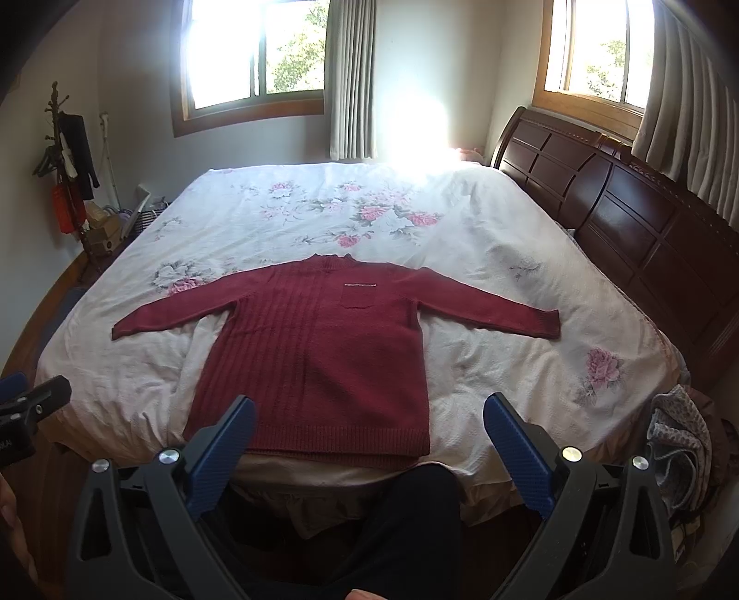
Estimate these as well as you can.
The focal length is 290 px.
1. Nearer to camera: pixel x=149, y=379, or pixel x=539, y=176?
pixel x=149, y=379
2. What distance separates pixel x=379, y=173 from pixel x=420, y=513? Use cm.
151.7
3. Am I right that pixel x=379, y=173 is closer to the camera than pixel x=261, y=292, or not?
No
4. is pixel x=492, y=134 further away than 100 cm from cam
Yes
